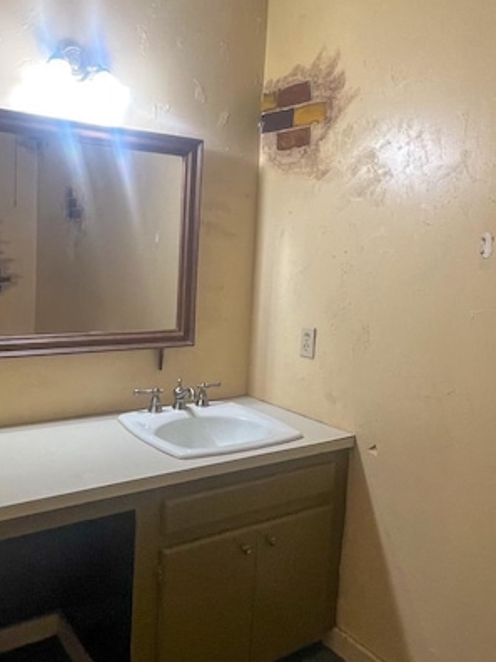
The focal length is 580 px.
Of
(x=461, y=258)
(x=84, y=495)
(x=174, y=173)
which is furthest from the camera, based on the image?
(x=174, y=173)

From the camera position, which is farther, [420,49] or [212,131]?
[212,131]

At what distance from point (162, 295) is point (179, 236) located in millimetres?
217

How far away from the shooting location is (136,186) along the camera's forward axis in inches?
75.2

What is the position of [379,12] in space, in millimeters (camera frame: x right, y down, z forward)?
(390, -974, 1784)

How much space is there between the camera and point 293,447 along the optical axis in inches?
70.0

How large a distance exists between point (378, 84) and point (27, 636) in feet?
6.99

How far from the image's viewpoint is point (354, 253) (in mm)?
1905

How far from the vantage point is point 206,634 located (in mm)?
1685

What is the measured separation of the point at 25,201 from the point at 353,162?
104 cm

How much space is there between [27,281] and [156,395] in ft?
1.92

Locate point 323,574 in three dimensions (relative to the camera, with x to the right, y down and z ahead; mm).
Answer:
(234, 798, 1959)

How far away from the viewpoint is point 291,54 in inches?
81.8

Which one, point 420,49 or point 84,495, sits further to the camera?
point 420,49

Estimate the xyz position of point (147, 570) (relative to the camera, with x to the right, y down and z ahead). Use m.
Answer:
(-0.28, 0.64, 1.54)

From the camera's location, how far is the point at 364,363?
6.21 feet

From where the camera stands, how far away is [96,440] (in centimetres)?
171

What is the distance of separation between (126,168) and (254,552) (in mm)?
1285

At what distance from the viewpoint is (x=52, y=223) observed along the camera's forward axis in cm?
175

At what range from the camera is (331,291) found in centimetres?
199

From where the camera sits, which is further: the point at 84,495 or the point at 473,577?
the point at 473,577

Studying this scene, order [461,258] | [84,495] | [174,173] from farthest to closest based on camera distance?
[174,173], [461,258], [84,495]

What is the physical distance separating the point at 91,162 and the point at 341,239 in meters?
0.86
